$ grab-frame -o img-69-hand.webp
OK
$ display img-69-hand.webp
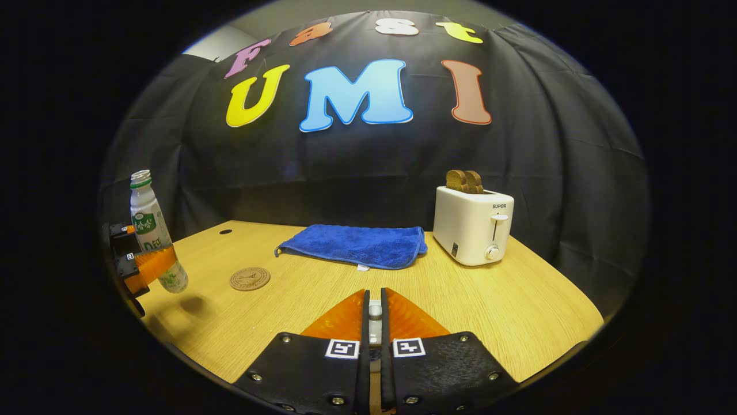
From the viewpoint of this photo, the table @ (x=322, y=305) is 25.1 cm away.
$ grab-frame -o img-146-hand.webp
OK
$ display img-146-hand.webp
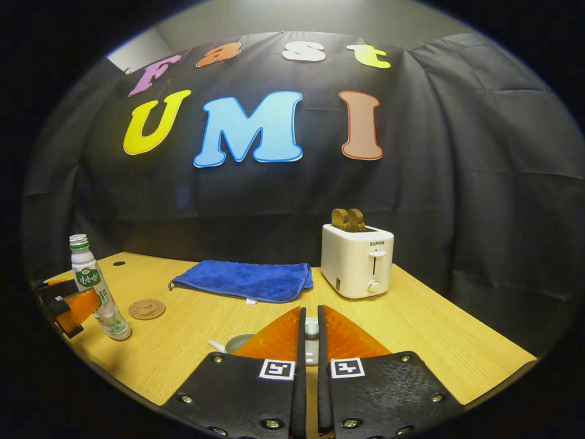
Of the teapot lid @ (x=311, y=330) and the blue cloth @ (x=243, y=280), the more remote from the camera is the blue cloth.
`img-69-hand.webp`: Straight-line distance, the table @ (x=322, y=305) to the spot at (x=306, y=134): 56.7 cm.
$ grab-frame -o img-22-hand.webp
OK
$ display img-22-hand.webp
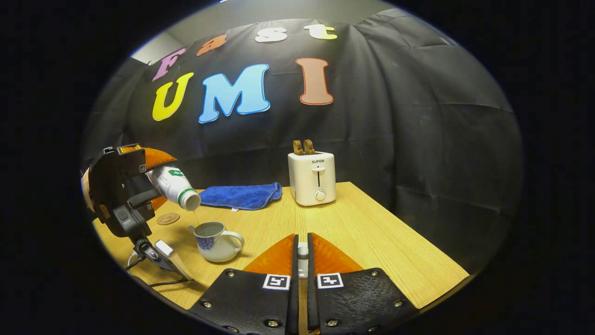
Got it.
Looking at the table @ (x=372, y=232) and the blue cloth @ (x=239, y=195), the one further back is the blue cloth.
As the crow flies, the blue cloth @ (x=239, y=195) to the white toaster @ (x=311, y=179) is 25.6 cm.
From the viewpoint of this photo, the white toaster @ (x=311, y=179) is 42.5 cm away.
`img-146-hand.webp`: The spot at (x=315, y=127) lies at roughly 59.1 cm from the camera.
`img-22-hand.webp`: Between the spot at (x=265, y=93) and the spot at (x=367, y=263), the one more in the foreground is the spot at (x=367, y=263).
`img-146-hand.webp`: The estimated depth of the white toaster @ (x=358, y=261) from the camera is 38.2 cm.
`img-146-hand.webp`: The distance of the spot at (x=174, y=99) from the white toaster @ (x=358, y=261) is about 91.0 cm.
